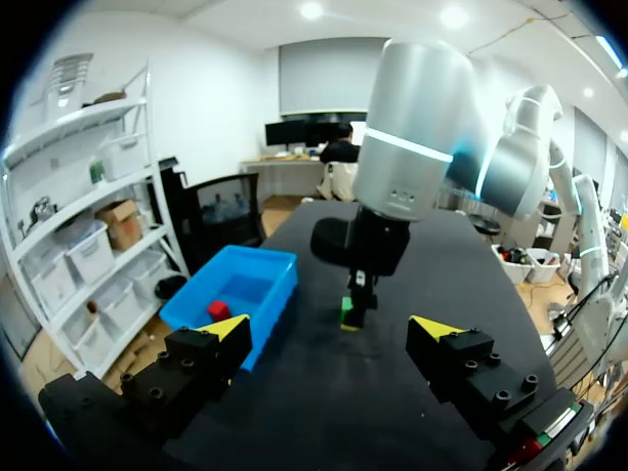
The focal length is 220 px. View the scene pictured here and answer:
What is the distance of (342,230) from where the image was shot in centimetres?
27.6

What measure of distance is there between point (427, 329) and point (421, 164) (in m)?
0.14

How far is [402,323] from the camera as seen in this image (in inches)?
12.94

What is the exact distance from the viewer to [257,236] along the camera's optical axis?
4.366ft

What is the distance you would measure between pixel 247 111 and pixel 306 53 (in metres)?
1.44

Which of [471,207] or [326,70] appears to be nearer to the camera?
[471,207]

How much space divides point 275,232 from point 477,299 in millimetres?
588

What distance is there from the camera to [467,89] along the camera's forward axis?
11.9 cm

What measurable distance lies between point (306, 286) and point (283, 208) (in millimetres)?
2642

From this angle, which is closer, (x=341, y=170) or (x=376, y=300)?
(x=376, y=300)

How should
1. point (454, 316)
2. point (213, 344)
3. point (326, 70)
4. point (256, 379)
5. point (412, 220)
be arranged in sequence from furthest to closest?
point (326, 70) → point (454, 316) → point (256, 379) → point (412, 220) → point (213, 344)

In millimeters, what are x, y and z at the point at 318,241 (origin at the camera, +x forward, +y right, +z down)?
(263, 5, 7)

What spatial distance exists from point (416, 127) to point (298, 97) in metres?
3.52

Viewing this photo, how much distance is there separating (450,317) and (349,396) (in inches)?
9.25

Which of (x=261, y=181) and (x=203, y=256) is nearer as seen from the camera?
(x=203, y=256)

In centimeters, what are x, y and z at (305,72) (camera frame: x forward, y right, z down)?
(271.8, -18.0, -259.1)

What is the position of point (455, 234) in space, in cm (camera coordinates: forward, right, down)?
(61.2, 47.0, -0.4)

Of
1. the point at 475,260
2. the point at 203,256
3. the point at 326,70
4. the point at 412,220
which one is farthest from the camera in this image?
the point at 326,70

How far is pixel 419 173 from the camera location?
16.9cm

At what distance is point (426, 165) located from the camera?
16.4 cm

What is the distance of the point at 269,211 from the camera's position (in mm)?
2929

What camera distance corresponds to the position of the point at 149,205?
1389 millimetres

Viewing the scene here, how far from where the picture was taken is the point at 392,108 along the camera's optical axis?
0.500 feet
